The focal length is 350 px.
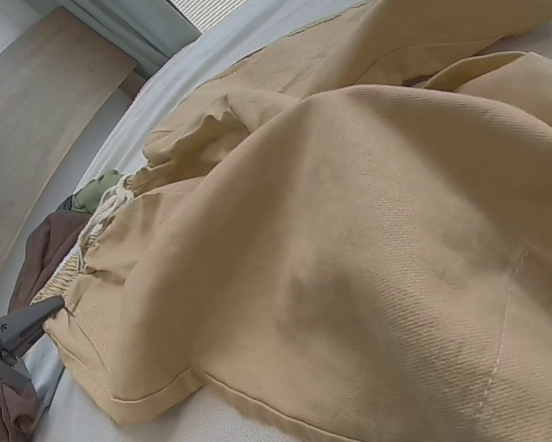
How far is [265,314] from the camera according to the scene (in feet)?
0.462

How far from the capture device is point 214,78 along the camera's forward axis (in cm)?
49.9

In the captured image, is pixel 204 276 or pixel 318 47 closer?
pixel 204 276

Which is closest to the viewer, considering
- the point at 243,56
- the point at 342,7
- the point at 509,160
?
the point at 509,160

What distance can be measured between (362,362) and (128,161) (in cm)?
65.5

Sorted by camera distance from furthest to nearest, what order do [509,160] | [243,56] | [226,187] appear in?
[243,56]
[226,187]
[509,160]

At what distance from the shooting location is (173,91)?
764 millimetres

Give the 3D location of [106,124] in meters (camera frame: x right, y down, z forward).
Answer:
(-0.599, -0.344, 1.283)

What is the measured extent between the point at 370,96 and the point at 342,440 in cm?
11.4

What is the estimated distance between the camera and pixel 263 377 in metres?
0.136

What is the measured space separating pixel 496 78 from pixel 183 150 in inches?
9.70

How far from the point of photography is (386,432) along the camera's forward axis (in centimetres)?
9.1

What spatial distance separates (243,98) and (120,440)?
0.752ft

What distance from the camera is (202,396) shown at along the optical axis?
0.169 metres

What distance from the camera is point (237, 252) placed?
0.152m

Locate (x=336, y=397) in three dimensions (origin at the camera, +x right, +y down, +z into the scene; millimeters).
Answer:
(17, 56, 105)

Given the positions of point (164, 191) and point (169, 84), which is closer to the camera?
point (164, 191)

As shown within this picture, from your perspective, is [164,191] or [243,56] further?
[243,56]

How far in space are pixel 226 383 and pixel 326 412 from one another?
6.0 centimetres

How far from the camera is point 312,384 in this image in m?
0.115

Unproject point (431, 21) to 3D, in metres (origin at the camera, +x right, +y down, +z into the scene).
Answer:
(0.065, -0.099, 0.153)

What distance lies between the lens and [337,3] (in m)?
0.404

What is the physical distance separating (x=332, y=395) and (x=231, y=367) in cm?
5.9
